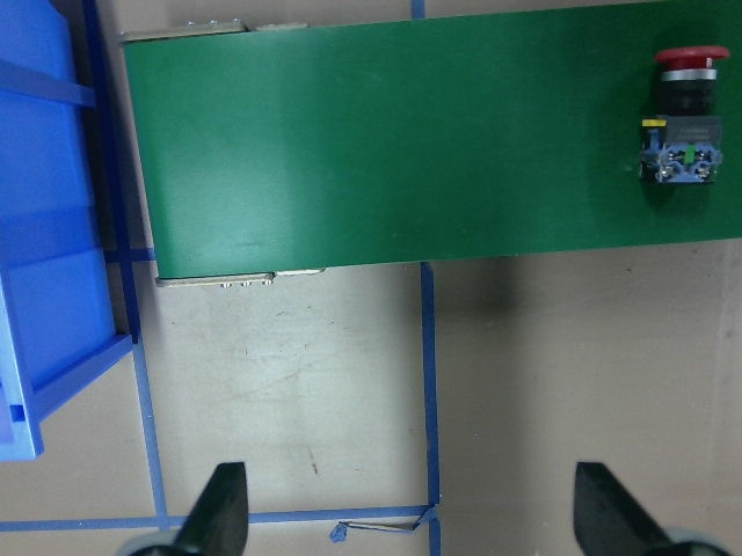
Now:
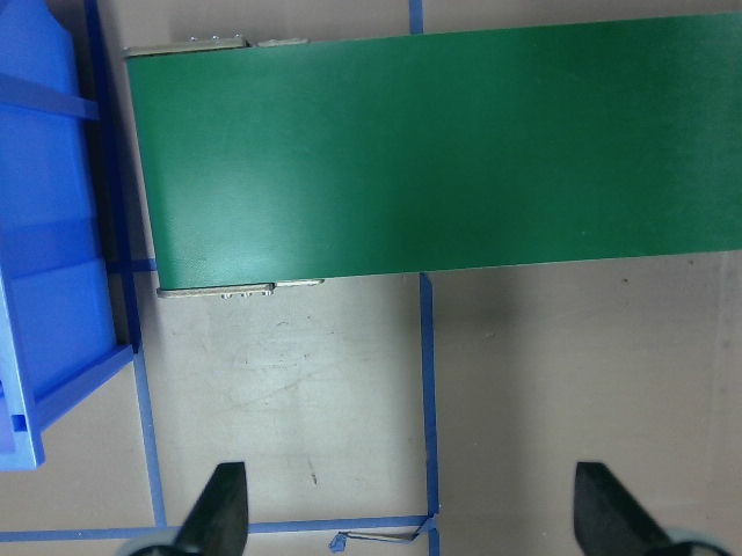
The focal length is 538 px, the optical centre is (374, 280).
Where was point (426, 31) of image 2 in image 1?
[427, 16]
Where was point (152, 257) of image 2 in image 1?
[151, 246]
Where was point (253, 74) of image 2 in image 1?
[251, 60]
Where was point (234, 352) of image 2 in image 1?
[234, 342]
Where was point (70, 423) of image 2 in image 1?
[69, 413]
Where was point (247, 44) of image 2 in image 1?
[246, 29]
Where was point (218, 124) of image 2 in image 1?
[216, 111]
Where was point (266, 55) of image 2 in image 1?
[265, 39]
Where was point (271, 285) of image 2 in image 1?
[271, 274]
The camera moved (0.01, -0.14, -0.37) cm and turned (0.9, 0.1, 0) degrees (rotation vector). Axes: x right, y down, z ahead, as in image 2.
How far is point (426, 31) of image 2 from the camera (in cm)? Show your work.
Same point in image 1: (427, 16)
Lens distortion: small
Without the rotation = (427, 16) rotated by (-0.9, -0.1, 0) degrees = (426, 26)
Disparity in y = 26 − 31 = -5 px, too small to triangulate
Estimated depth ≈ 40.0 cm
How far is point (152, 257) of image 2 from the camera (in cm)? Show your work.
Same point in image 1: (151, 246)
Lens distortion: small
Without the rotation = (151, 246) rotated by (-0.9, -0.1, 0) degrees = (150, 254)
Disparity in y = 254 − 257 = -3 px, too small to triangulate
Estimated depth ≈ 43.2 cm
